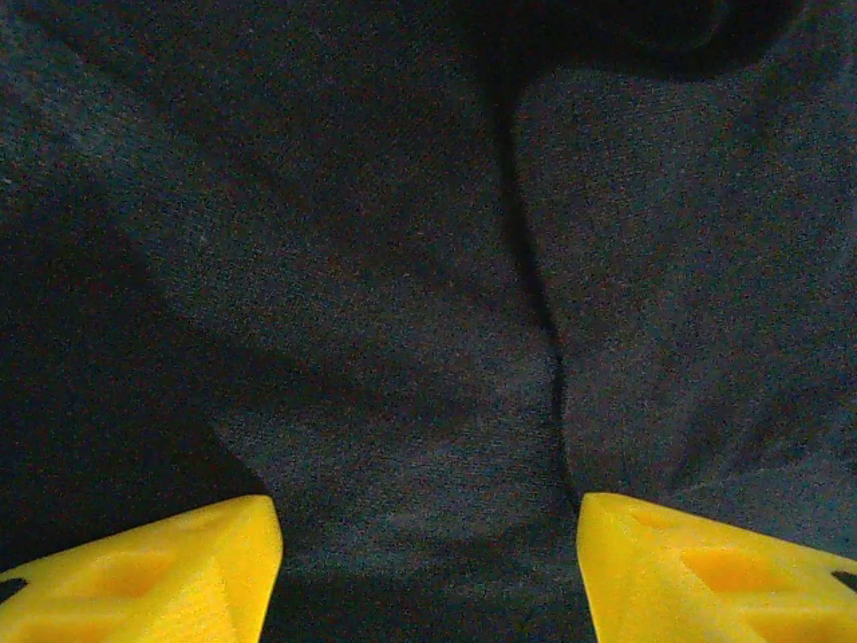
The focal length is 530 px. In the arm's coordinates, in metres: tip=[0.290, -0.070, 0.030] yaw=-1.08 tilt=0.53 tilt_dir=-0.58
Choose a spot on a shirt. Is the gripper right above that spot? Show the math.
Shirt: pixel (402, 268)
Going straight down, the gripper lands at: (406, 501)
Gap right in the picture: about -0.001 m
Gap up in the picture: about 0.045 m
Picture right, in the arm's axes = (cos(yaw), sin(yaw)) = (cos(-1.08), sin(-1.08)) = (0.471, -0.882)
Picture up, in the arm's axes = (-sin(yaw), cos(yaw)) = (0.882, 0.471)
Move = gap right * picture right + gap up * picture up = -0.001 * (0.471, -0.882) + 0.045 * (0.882, 0.471) = (0.039, 0.022) m
Goal = tip + move = (0.290, -0.070) + (0.039, 0.022) = (0.329, -0.048) m
Distance to move = sqrt(0.039^2 + 0.022^2) = 0.045 m
Lined up (within 0.02 m)? 0.045 >= 0.02, so no
